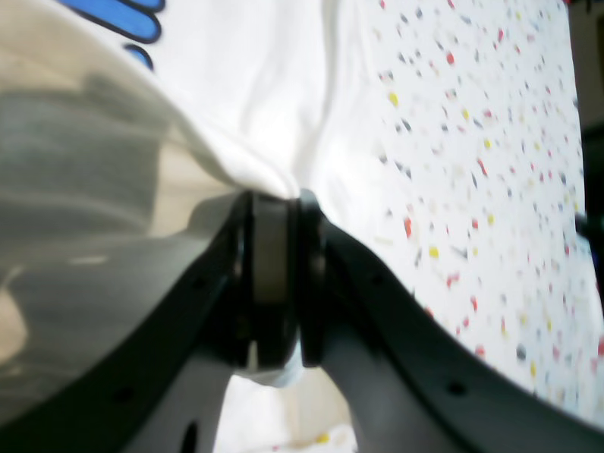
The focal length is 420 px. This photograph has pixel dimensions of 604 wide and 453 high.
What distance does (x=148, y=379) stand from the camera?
5.8 cm

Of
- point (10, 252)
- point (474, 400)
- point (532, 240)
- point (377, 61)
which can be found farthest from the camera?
point (532, 240)

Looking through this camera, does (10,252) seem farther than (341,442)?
No

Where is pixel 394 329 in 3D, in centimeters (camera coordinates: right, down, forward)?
(1.5, 1.7, 6.8)

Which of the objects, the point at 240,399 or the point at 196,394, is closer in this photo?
the point at 196,394

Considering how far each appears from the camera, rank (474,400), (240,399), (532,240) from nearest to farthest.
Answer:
1. (474,400)
2. (240,399)
3. (532,240)

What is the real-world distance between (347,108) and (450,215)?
121mm

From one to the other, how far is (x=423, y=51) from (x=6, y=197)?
1.014 feet

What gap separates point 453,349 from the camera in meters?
0.066

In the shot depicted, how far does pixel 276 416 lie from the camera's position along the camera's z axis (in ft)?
0.673

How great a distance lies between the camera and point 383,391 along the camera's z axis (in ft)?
0.220

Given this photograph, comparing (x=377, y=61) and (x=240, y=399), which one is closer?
(x=240, y=399)

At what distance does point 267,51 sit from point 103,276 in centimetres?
15.6

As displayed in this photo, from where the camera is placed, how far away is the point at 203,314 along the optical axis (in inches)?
2.85

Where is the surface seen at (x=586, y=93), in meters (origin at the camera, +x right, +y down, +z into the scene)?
(0.968, -0.453, 1.455)

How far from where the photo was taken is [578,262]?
1.467 feet

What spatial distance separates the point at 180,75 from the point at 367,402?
17.4 centimetres

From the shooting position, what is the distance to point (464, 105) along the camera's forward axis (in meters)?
0.361

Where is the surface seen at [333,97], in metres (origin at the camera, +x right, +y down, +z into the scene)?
(0.019, -0.080, 0.261)

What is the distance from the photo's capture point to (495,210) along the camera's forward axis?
14.38 inches

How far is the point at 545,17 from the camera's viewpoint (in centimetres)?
50.0

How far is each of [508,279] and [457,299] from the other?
76 mm

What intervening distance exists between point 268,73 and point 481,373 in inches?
8.08
